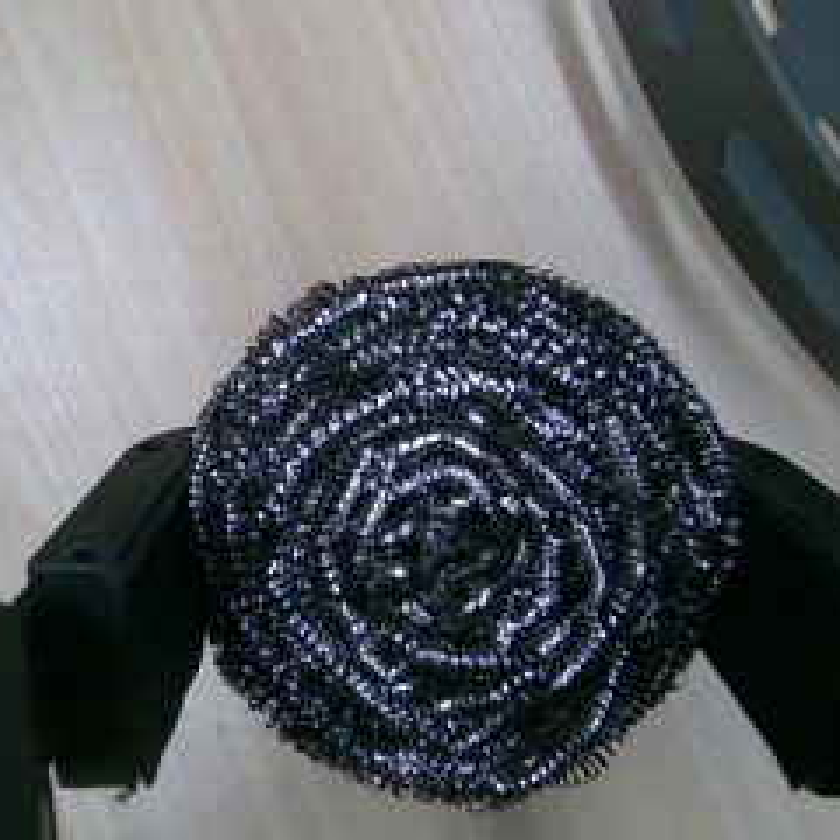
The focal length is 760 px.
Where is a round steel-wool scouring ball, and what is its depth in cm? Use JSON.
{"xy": [460, 463], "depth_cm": 7.3}
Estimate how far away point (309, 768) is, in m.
0.162
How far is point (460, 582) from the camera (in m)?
0.073
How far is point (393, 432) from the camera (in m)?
0.074
